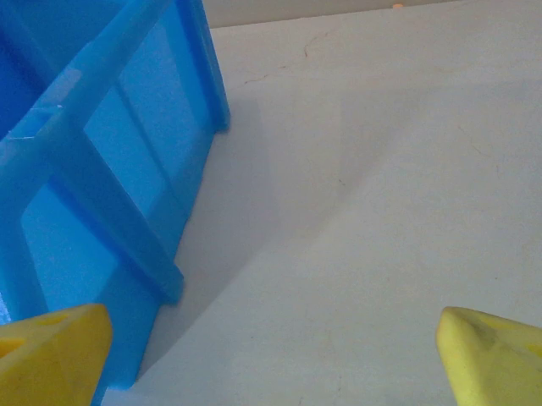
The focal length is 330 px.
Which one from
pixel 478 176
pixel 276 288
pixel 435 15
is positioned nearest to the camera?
pixel 276 288

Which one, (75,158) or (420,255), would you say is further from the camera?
(420,255)

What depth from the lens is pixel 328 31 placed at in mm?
338

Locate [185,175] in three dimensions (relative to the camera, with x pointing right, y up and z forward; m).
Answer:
(-0.051, 0.017, 0.202)

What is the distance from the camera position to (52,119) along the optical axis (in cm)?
10.0

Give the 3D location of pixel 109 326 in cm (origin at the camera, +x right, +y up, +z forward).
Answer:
(-4.7, -3.6, 9.6)

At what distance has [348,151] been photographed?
0.737ft

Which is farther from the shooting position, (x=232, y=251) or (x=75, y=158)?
(x=232, y=251)

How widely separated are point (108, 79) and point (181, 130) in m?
0.076

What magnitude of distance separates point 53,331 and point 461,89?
11.36 inches

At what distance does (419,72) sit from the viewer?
0.273 m

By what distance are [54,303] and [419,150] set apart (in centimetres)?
21.1

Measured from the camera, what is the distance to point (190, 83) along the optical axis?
208 millimetres

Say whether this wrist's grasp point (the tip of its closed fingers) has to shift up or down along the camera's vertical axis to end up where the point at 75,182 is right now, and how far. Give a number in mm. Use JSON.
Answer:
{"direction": "up", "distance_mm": 40}

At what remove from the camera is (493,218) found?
0.178 meters

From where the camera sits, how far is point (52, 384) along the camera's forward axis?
7.2cm

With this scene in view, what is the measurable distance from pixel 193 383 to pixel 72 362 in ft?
0.265

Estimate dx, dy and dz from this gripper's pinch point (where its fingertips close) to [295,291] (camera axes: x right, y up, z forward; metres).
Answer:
(0.012, -0.011, 0.073)

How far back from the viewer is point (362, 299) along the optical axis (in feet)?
0.525

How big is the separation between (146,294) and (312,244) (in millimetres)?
89

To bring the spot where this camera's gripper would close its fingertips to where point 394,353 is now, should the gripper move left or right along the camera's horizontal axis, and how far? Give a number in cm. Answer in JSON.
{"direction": "right", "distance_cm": 5.3}

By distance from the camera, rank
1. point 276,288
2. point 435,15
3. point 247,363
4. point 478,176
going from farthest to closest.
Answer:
point 435,15
point 478,176
point 276,288
point 247,363

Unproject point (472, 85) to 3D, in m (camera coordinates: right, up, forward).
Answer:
(0.156, 0.090, 0.252)

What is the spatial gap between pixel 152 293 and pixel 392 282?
11.8 centimetres

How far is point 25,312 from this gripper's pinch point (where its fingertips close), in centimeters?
7.1

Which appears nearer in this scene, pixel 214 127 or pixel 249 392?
pixel 249 392

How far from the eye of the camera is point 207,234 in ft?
0.645
